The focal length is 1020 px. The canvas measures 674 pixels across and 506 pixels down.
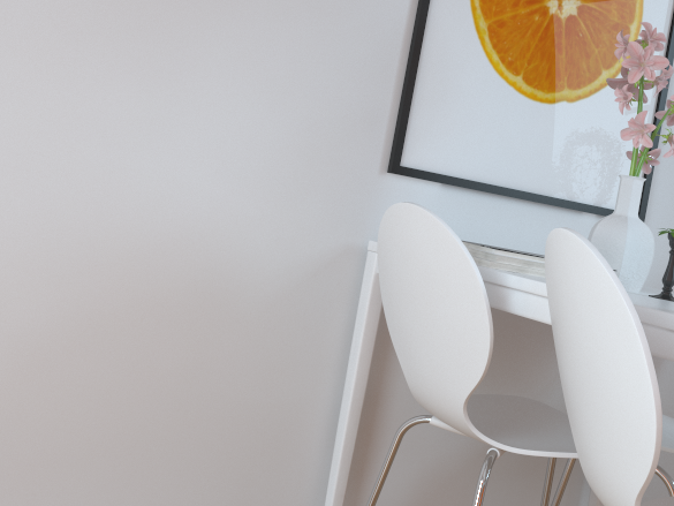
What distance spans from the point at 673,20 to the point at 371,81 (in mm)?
931

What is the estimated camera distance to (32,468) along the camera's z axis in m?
2.09

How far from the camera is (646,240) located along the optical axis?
220cm

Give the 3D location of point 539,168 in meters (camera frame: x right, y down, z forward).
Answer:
(0.51, -0.21, 2.60)

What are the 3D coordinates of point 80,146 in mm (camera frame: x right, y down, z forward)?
(-524, -215, 2044)

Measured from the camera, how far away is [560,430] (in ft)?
7.39

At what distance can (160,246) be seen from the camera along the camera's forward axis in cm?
216

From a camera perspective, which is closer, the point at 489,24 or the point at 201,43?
the point at 201,43

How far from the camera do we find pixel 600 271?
1412 mm

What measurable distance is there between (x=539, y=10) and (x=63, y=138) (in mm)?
1232

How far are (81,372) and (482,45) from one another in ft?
3.98

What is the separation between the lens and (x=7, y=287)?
79.2 inches

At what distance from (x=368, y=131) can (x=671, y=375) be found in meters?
1.18

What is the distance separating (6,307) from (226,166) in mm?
550

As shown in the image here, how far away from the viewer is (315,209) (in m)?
2.33

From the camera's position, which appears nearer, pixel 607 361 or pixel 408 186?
pixel 607 361

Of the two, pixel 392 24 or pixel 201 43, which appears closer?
pixel 201 43

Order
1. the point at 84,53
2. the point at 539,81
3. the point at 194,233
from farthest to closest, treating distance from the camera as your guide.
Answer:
the point at 539,81 → the point at 194,233 → the point at 84,53

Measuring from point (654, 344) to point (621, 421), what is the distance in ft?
0.79

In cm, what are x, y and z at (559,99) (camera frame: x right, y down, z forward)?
(56, -39, 261)

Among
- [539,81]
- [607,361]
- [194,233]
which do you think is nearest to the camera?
[607,361]

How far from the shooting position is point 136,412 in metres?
2.18

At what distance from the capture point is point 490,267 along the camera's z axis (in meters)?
2.04
